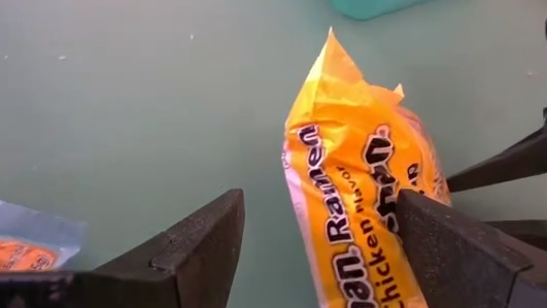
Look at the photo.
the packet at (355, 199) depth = 104 mm
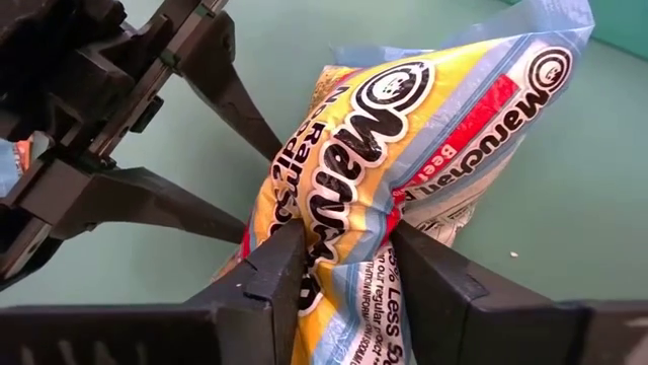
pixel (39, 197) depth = 117 mm
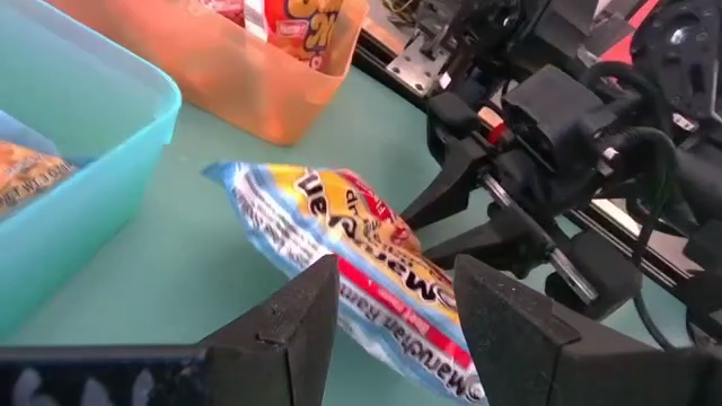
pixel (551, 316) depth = 67 mm
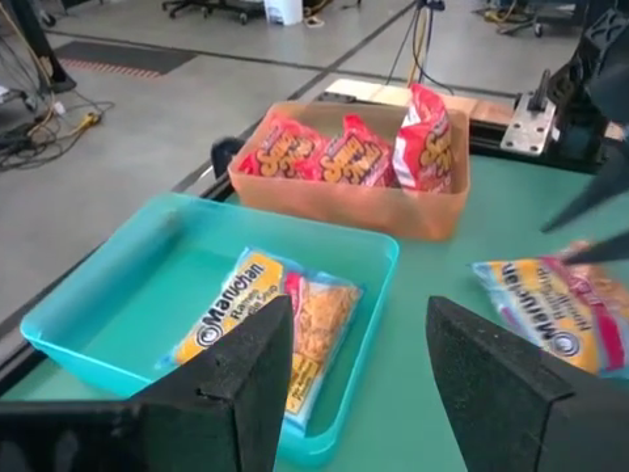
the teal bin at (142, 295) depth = 419 mm
